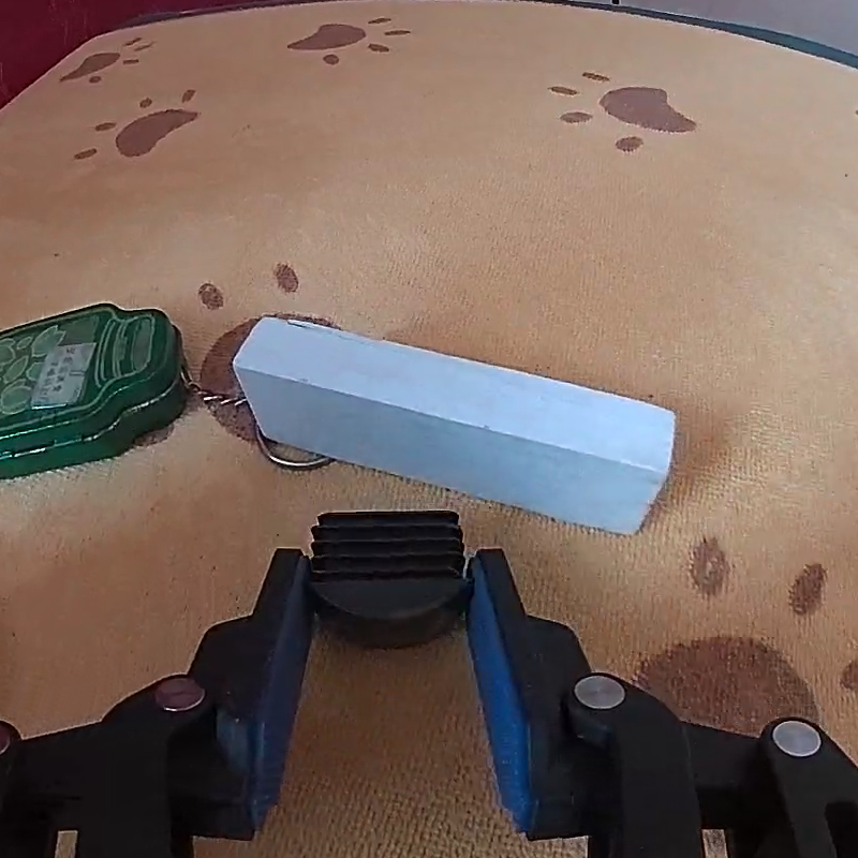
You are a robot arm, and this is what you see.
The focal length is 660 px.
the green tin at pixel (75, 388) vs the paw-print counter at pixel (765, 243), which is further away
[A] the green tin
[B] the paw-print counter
B
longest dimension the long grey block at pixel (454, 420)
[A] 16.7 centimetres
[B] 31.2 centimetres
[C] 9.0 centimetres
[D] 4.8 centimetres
C
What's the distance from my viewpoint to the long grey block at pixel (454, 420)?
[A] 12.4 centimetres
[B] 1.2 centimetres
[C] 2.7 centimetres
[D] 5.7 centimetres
A
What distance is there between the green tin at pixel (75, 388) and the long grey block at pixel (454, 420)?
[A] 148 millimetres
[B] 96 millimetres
B
